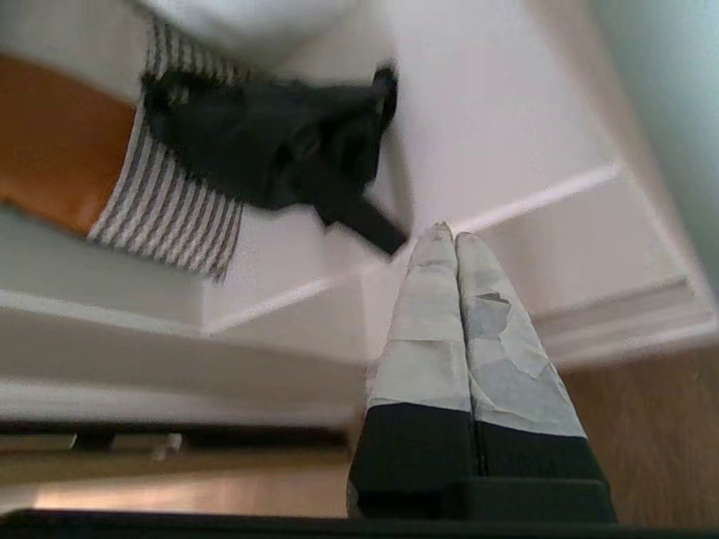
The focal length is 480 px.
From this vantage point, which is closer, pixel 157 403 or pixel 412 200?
pixel 412 200

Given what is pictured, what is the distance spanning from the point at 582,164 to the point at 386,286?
785mm

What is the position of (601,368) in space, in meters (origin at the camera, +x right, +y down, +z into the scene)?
(0.470, 0.193, 0.897)

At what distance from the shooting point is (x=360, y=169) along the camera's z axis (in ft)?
2.098

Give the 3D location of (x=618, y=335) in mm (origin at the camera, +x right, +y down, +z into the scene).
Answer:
(470, 119, 835)

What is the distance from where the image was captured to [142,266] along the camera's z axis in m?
0.839

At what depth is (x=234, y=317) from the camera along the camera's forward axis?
0.835 meters

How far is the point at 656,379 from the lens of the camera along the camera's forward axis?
829 mm

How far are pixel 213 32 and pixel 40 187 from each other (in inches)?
15.47

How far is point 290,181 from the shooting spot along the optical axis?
1.830ft

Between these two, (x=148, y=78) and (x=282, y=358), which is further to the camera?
(x=282, y=358)

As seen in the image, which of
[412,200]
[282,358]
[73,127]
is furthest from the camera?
[282,358]

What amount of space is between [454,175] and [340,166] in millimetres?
141

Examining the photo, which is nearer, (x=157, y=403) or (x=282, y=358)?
(x=157, y=403)

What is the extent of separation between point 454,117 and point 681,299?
1.744 feet

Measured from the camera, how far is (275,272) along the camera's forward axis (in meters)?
0.781

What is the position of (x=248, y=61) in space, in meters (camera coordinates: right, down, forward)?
(-0.207, -0.392, 0.929)

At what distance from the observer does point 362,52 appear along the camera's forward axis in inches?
30.30

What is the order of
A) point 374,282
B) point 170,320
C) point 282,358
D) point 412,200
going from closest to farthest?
point 412,200 < point 170,320 < point 282,358 < point 374,282

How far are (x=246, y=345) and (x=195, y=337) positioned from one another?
4.07 inches

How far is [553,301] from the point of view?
929 millimetres

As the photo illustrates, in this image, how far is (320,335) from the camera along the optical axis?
1.097 m

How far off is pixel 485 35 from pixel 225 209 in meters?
0.492
